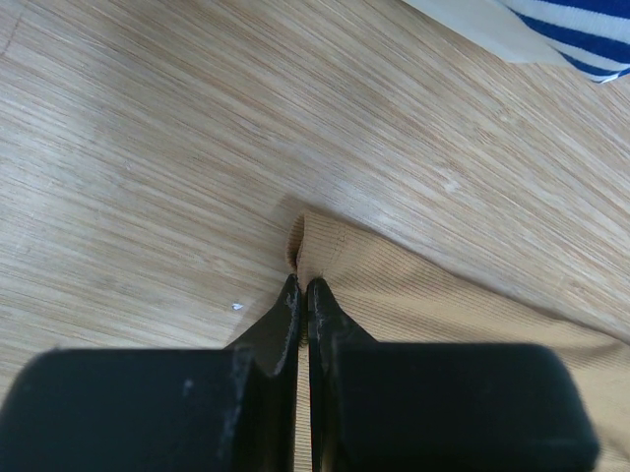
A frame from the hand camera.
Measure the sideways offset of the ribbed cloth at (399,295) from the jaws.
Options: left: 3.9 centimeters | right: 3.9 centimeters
right: 3.9 centimeters

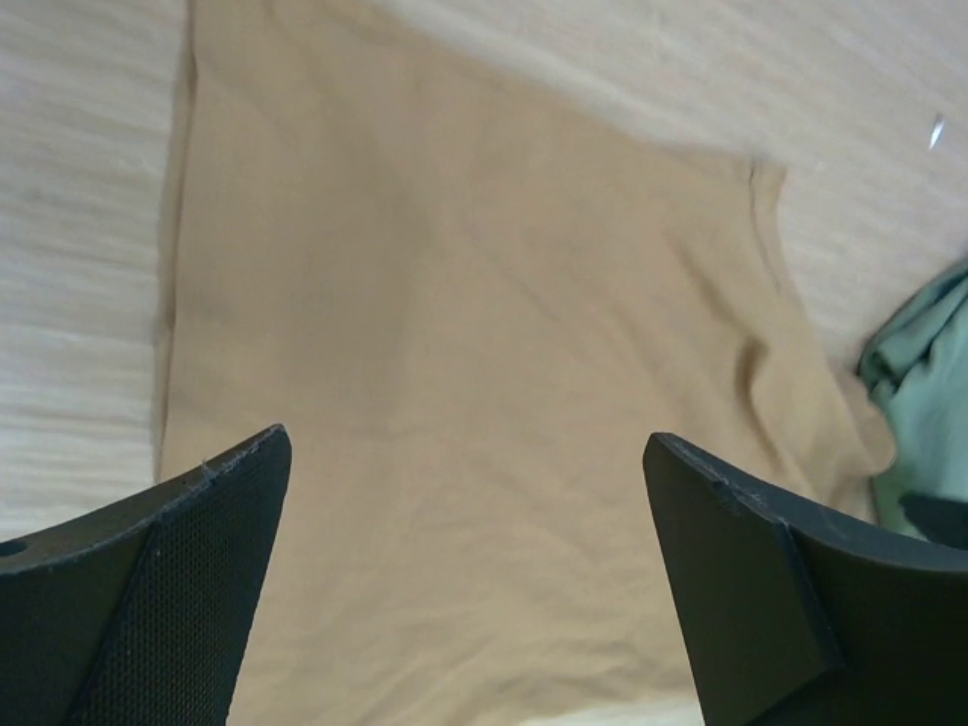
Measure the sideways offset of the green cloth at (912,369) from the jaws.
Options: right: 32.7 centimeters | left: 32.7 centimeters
right: 32.7 centimeters

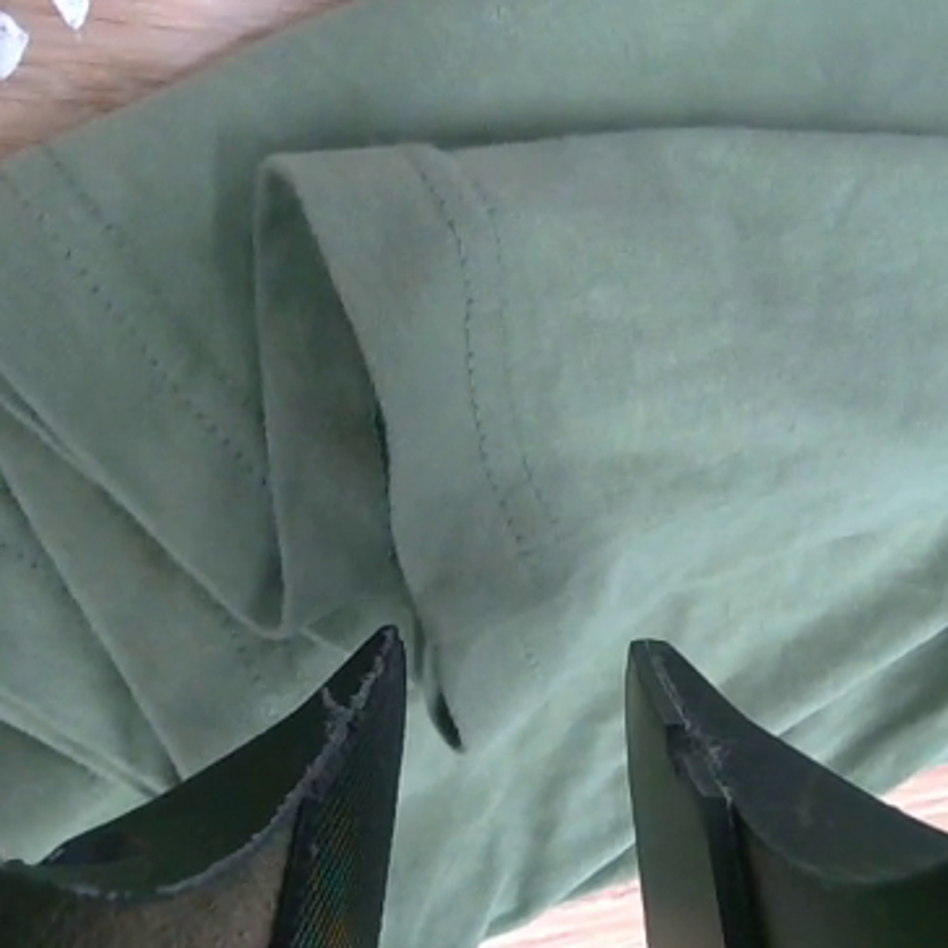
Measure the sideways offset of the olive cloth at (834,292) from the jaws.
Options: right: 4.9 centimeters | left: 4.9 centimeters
right: 4.9 centimeters

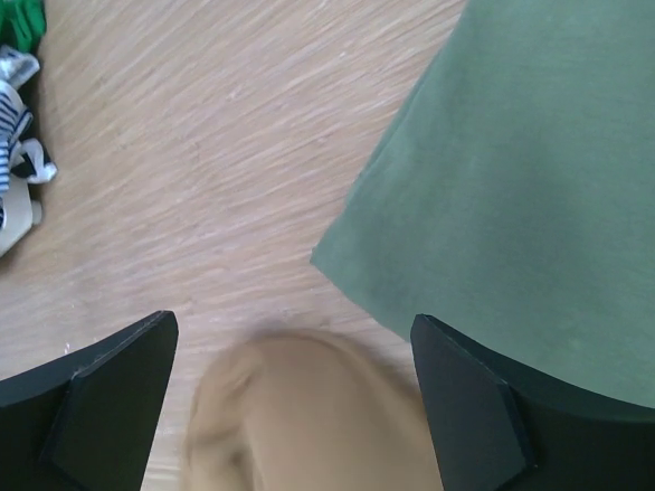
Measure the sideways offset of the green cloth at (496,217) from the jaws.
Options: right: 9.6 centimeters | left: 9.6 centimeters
right: 9.6 centimeters

